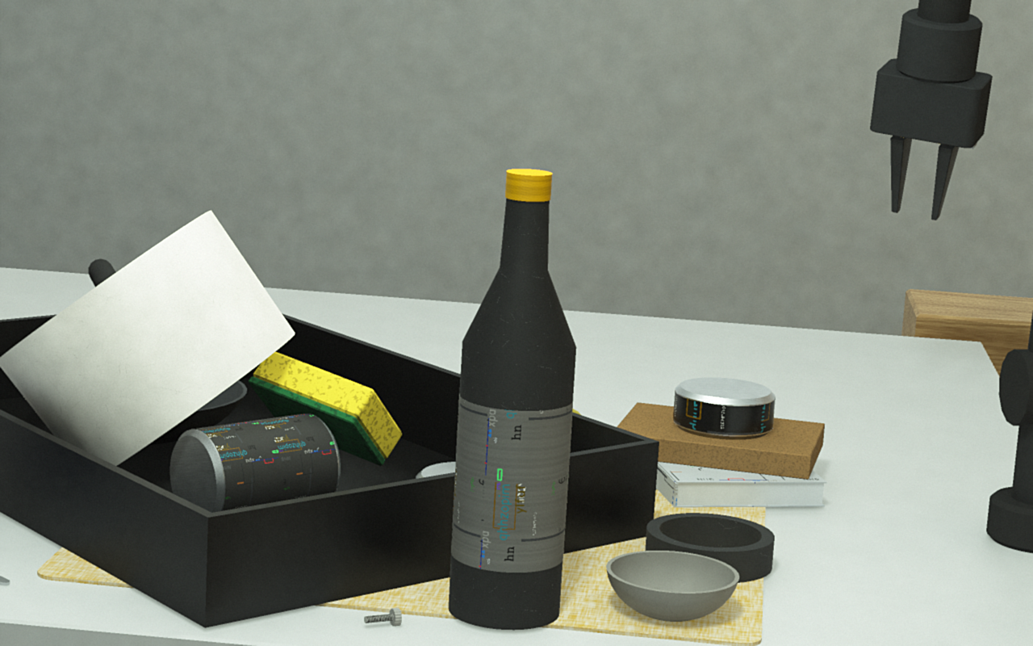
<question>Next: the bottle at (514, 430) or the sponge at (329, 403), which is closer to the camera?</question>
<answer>the bottle</answer>
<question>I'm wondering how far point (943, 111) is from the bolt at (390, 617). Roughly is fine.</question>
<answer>roughly 0.8 metres</answer>
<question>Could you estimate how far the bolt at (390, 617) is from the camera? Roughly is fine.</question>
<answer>roughly 1.4 metres</answer>
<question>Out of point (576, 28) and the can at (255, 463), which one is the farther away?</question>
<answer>point (576, 28)</answer>
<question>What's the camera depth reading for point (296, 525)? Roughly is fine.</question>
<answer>roughly 1.4 metres</answer>
